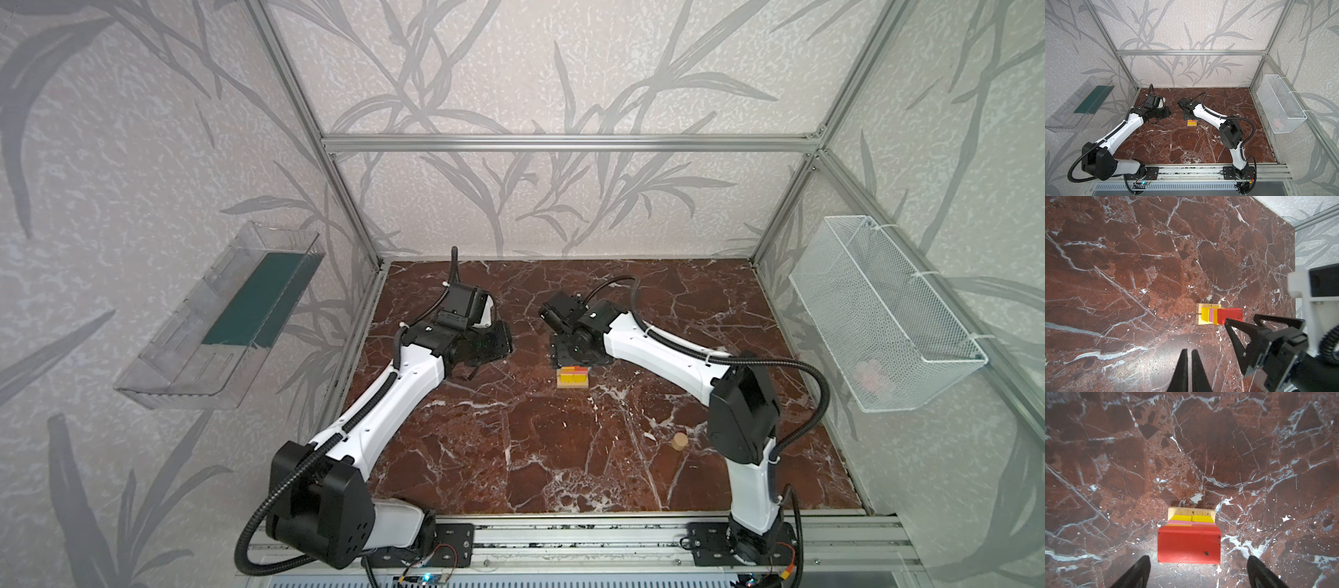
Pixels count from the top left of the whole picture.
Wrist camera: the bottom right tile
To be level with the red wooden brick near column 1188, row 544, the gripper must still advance 0.7 inches.
